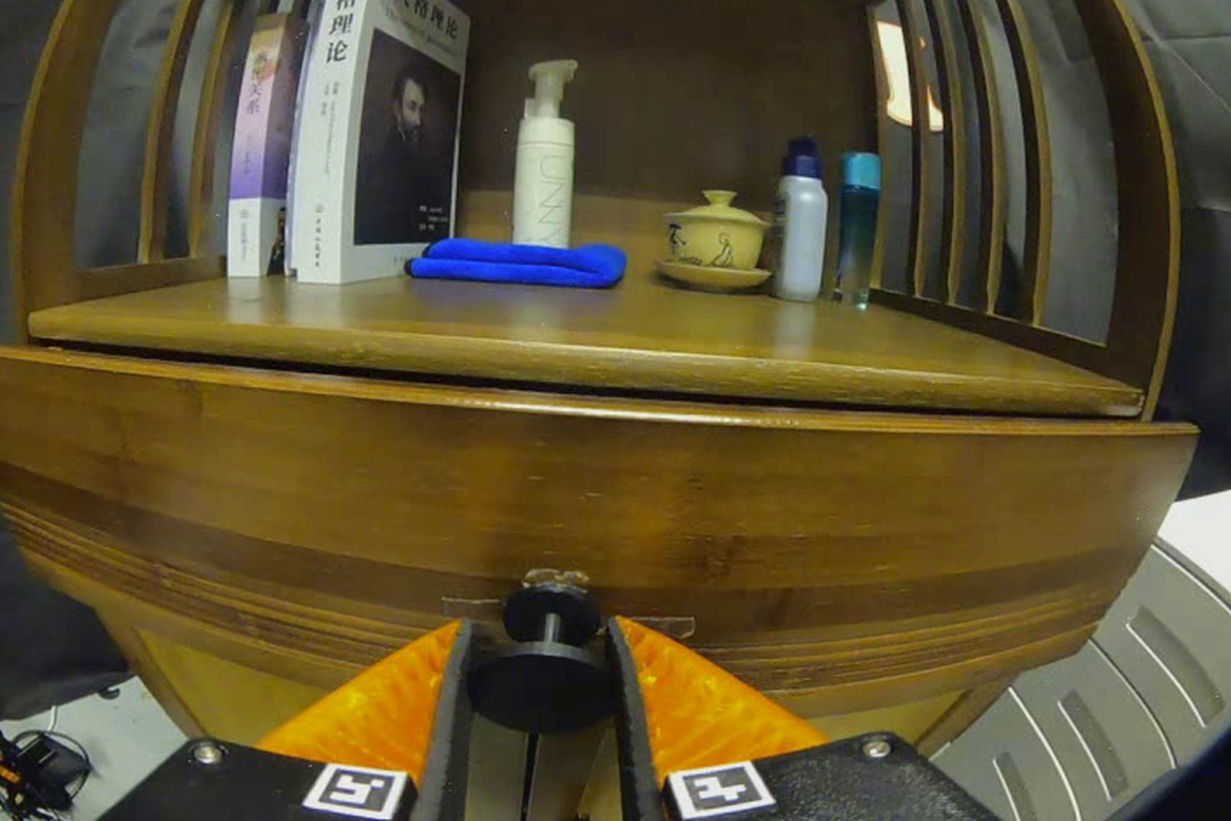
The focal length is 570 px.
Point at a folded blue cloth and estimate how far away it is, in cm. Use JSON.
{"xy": [520, 262], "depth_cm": 36.6}
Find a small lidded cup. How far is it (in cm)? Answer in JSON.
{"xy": [714, 237], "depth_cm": 37.3}
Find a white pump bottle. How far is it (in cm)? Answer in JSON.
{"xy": [544, 161], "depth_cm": 38.6}
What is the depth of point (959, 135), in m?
0.284
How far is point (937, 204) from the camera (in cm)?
34.2
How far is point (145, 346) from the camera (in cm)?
18.4
